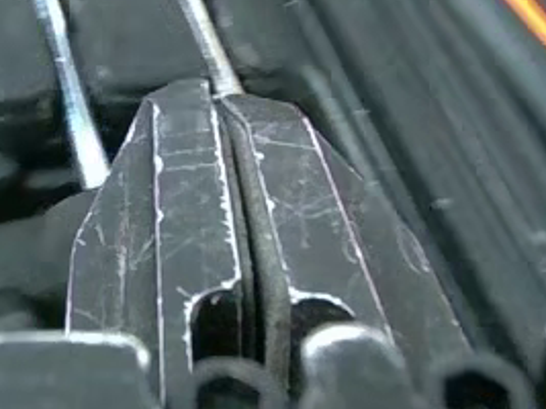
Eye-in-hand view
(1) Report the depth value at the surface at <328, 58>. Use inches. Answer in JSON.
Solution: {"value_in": 5.2}
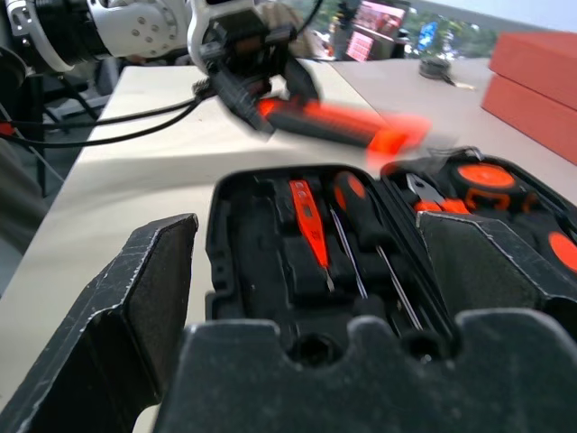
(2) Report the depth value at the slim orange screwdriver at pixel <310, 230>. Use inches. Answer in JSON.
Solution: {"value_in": 10.4}
